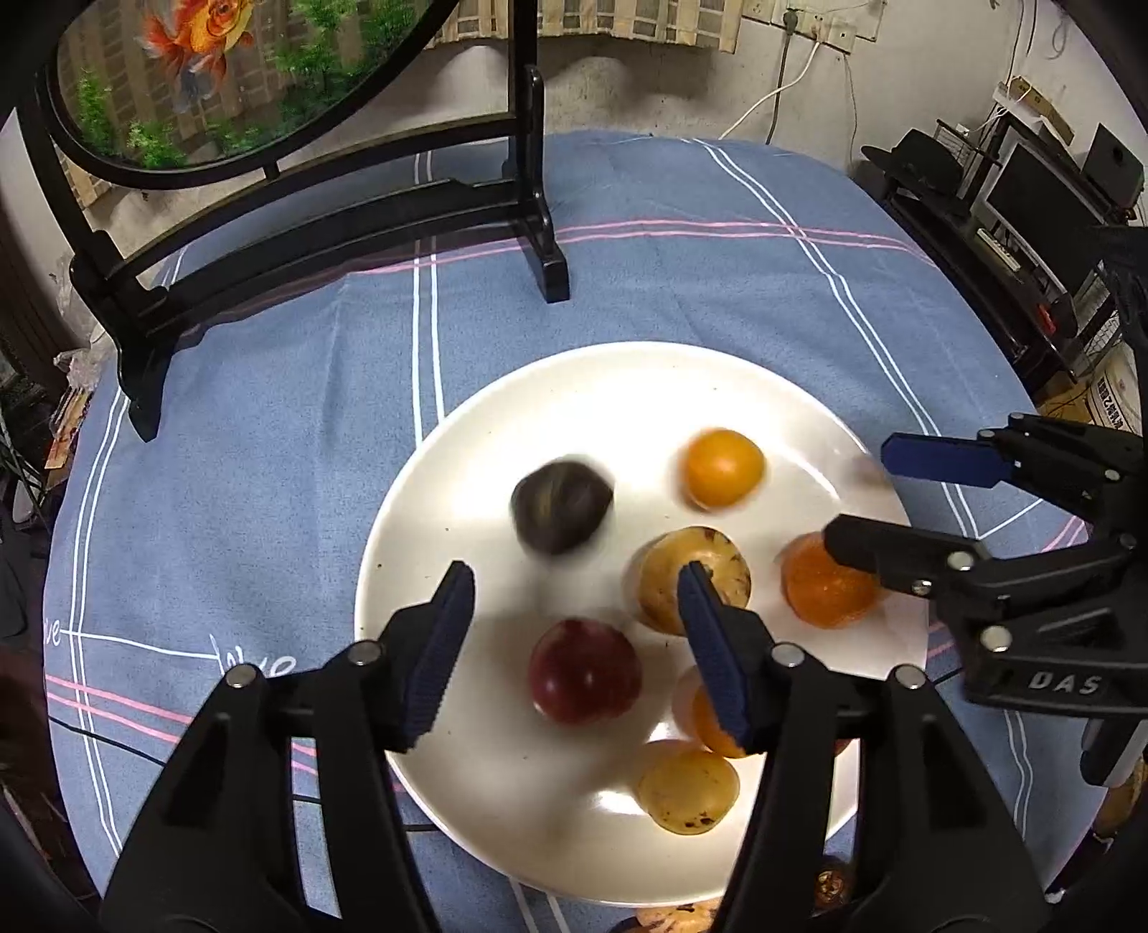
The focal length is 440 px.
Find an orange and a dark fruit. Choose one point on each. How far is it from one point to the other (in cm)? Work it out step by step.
Orange: pixel (723, 469), depth: about 18.1 cm
Dark fruit: pixel (562, 506), depth: about 16.3 cm
Gap across the image: about 7.0 cm
Depth gap = 18.1 - 16.3 = 1.8 cm
Distance = sqrt(gap across the image^2 + depth gap^2) = sqrt(7.0^2 + 1.8^2) = 7.2 cm
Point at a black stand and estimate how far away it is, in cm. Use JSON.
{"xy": [345, 222], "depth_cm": 24.7}
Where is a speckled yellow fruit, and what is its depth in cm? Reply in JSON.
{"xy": [663, 577], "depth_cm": 16.0}
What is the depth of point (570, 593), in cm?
18.3
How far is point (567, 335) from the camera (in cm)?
26.7
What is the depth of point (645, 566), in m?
0.167
